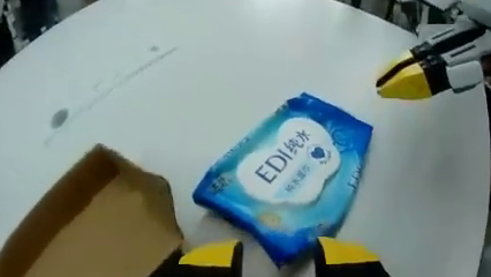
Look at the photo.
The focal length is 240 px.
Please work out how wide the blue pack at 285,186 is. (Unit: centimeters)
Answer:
My estimate is 11.5 cm.
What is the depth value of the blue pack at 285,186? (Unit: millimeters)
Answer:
Approximately 205 mm.
